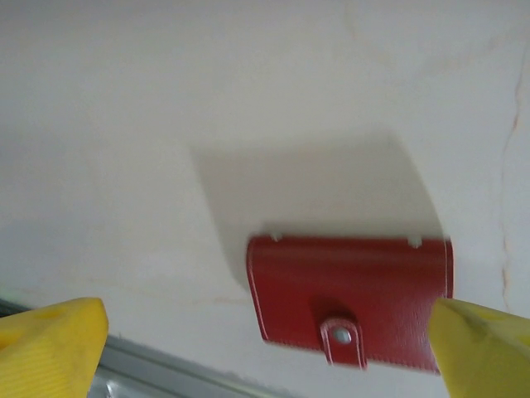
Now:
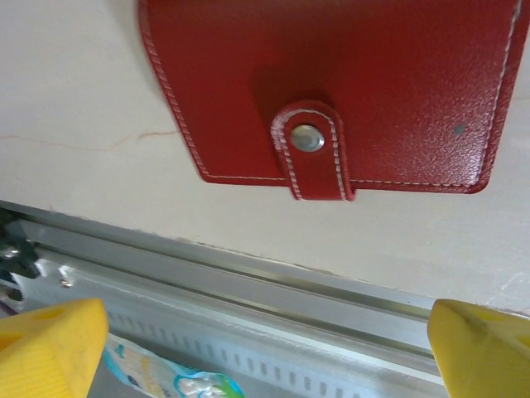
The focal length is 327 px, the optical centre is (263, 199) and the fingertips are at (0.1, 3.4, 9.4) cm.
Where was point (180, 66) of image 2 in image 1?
[266, 283]
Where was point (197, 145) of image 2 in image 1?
[265, 323]
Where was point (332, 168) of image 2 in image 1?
[355, 353]
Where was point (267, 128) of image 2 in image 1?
[315, 323]
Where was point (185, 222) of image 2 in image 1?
[236, 361]
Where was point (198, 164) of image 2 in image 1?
[263, 333]
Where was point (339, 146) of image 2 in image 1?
[359, 342]
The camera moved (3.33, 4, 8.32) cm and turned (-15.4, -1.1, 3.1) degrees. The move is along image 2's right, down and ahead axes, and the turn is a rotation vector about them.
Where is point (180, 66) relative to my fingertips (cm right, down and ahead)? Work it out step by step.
Match in image 1: (266, 283)
Lens distortion: small
Corrected for the turn = (266, 283) rotated by (15.4, 1.1, -3.1) degrees = (274, 193)
Shift in y = 193 - 66 = 127 px
Pixels from centre = 193 - 199 = -6 px
Depth = (focal length * move down - pixels from centre * move ahead) / shift = (327 * 4 - (-6) * 8.32) / 127 = (1308 - (-49.92)) / 127 = 1357.92 / 127 = 10.7 cm
Right of the camera = (x - centre x) * depth / focal length = (180 - 263) * 10.7 / 327 = -2.7 cm
Down from the camera = (y - centre y) * depth / focal length = (66 - 199) * 10.7 / 327 = -4.4 cm
Offset = (right, down, depth) - fingertips = (-2.7, -4.4, 10.7) - (0.1, 3.4, 9.4) = (-2.8, -7.8, 1.3) cm
If I closed now, would that point be between the fingertips? no
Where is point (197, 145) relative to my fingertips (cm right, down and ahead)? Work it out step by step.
Match in image 1: (265, 323)
Lens distortion: small
Corrected for the turn = (265, 323) rotated by (15.4, 1.1, -3.1) degrees = (275, 229)
Shift in y = 229 - 145 = 84 px
Pixels from centre = 229 - 199 = 30 px
Depth = (focal length * move down - pixels from centre * move ahead) / shift = (327 * 4 - 30 * 8.32) / 84 = (1308 - 249.6) / 84 = 1058.4 / 84 = 12.6 cm
Right of the camera = (x - centre x) * depth / focal length = (197 - 263) * 12.6 / 327 = -2.5 cm
Down from the camera = (y - centre y) * depth / focal length = (145 - 199) * 12.6 / 327 = -2.1 cm
Offset = (right, down, depth) - fingertips = (-2.5, -2.1, 12.6) - (0.1, 3.4, 9.4) = (-2.6, -5.5, 3.2) cm
If I closed now, would that point be between the fingertips? no
